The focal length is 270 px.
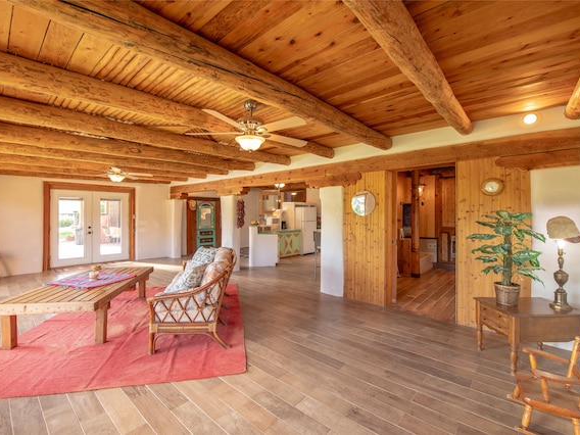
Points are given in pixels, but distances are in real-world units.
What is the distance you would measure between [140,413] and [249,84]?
8.58ft

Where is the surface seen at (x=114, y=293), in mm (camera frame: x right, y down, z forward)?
(-2172, 941, 3340)

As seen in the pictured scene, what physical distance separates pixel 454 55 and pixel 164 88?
8.28ft

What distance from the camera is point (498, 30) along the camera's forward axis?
186cm

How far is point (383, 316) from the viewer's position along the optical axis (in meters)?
4.10

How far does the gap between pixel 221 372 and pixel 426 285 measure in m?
4.79

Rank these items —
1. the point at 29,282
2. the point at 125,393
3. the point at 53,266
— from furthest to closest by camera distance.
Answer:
1. the point at 53,266
2. the point at 29,282
3. the point at 125,393

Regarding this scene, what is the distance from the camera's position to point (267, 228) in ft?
30.2

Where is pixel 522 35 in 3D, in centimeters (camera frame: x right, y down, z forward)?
(157, -124, 190)

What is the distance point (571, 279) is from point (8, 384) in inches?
218

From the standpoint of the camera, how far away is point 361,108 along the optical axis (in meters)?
3.16

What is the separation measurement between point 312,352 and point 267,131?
248cm

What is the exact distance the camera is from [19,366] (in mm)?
2560

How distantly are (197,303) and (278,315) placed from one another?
1.51m

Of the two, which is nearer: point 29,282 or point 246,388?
point 246,388

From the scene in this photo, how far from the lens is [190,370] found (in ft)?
8.45

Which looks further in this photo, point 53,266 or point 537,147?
point 53,266

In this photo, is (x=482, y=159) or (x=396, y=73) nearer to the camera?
(x=396, y=73)

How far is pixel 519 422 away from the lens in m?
1.99

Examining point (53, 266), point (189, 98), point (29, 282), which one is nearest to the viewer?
point (189, 98)

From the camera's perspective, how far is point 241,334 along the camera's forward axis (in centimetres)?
336

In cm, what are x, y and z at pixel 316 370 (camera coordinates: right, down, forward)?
(24, 147, 264)

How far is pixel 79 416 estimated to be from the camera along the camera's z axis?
1968 mm
